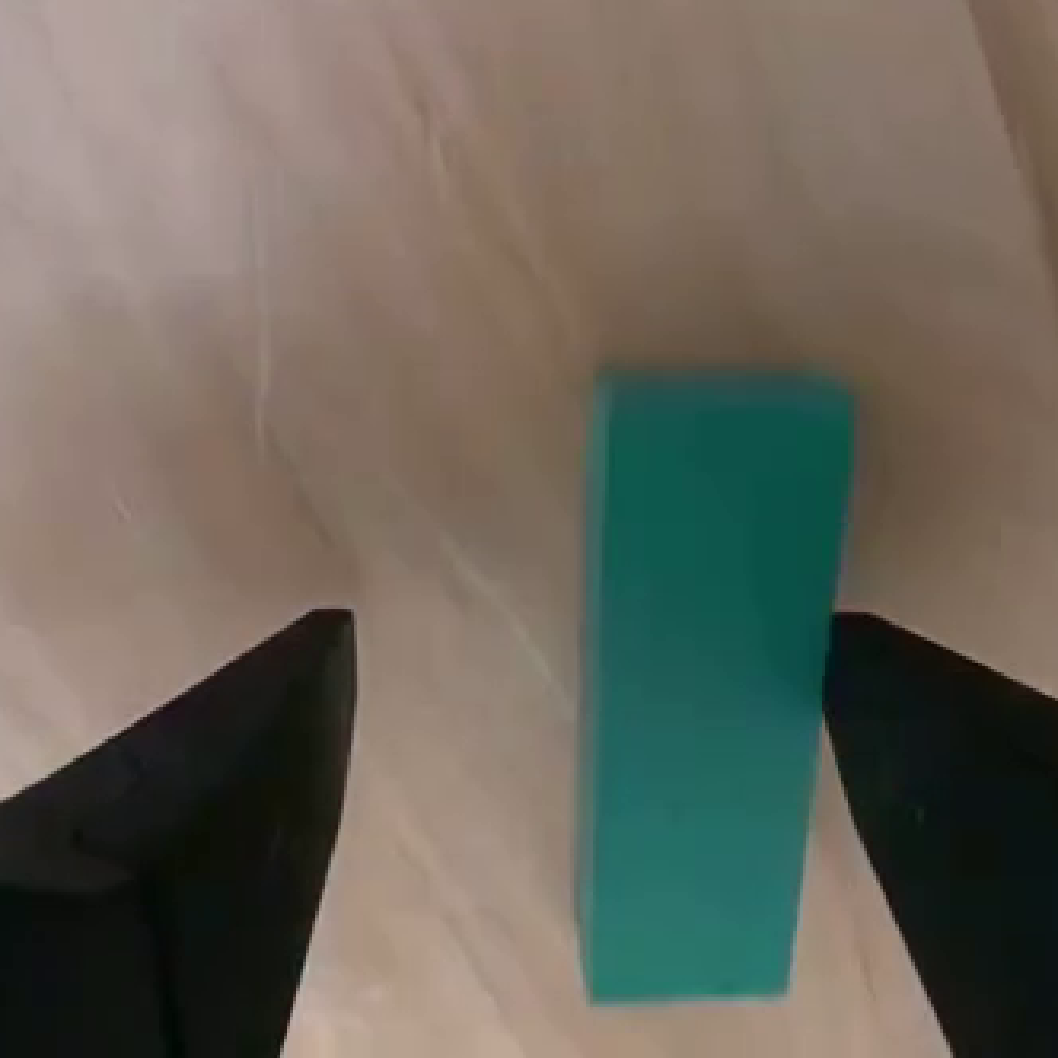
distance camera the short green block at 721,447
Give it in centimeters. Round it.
I'd say 10cm.
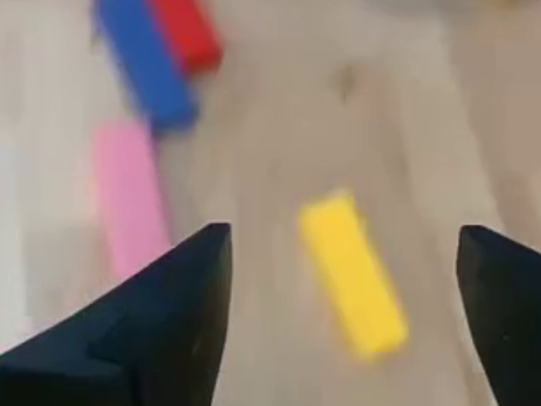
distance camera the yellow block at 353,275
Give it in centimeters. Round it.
I'd say 26cm.
